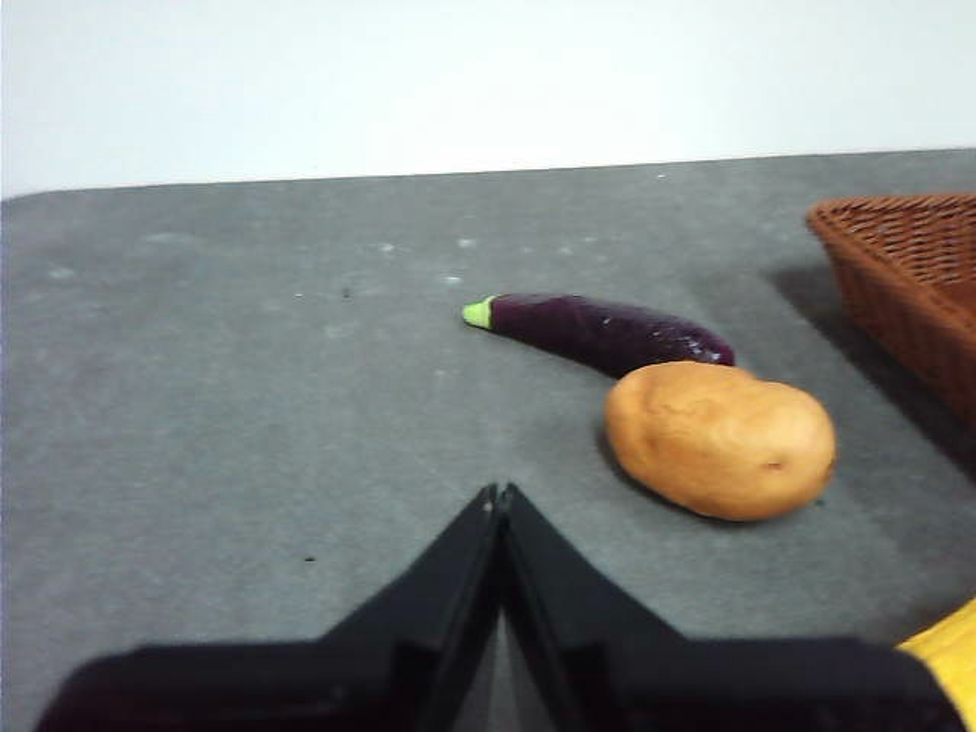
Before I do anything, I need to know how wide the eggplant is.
4.0 centimetres
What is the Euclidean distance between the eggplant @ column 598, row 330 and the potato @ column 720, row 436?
13.0 centimetres
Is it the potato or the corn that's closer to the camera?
the corn
